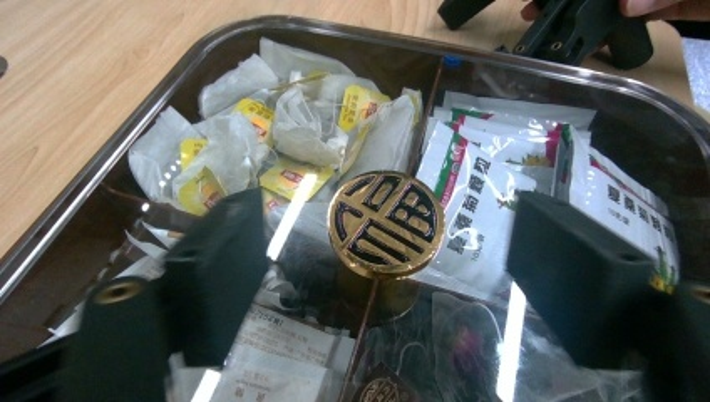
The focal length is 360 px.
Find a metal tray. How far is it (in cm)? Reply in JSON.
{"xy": [101, 168], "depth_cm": 15.1}
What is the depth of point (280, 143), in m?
0.172
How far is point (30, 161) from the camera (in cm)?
23.1
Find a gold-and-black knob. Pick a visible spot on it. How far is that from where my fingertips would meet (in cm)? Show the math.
Where the fingertips would meet: at (386, 225), depth ≈ 11.4 cm
Gold-and-black knob: at (385, 223), depth ≈ 10.1 cm
Forward = object depth - fingertip depth = 10.1 - 11.4 = -1.3 cm
Right of the fingertips ≈ -0.1 cm
Down from the fingertips ≈ -0.1 cm
Straight-line distance = √(forward² + right² + down²) = √((-1.3)² + (-0.1)² + (-0.1)²) = 1.3 cm
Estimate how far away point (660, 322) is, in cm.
6.4
